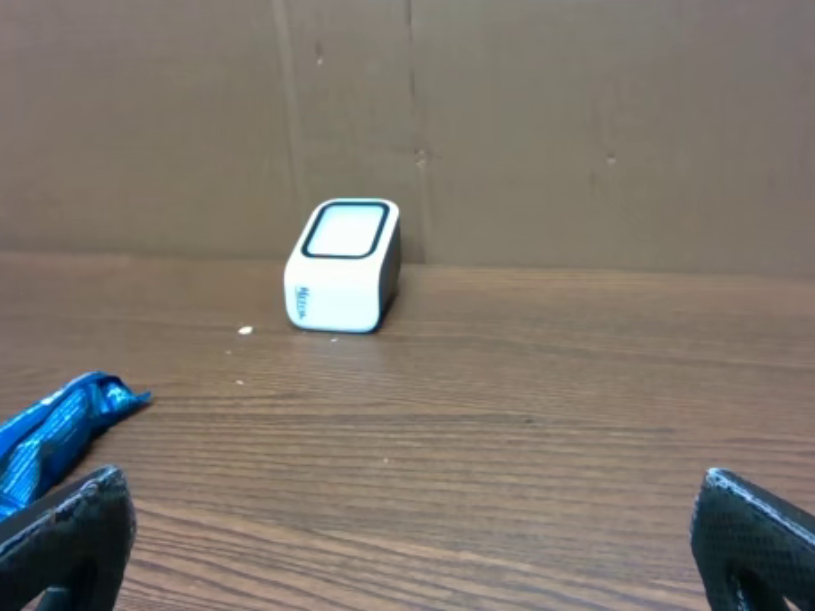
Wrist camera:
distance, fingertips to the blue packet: 13.8 inches
